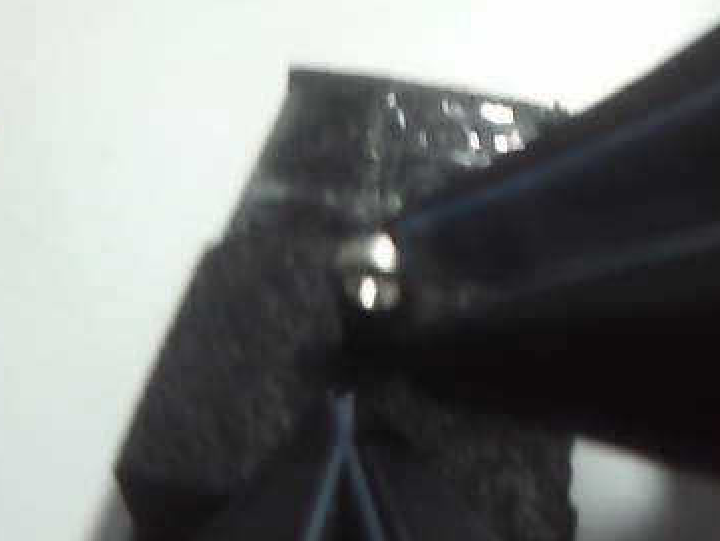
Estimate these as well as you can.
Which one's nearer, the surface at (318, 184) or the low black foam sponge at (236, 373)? the low black foam sponge at (236, 373)
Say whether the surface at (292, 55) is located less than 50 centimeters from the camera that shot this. yes
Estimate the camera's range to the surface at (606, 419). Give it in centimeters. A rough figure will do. The depth is 9 centimeters.
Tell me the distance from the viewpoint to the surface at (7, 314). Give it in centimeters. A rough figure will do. That's 20 centimeters.
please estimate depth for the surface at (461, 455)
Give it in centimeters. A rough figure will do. Roughly 13 centimeters.
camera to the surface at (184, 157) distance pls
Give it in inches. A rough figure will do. Around 9 inches.
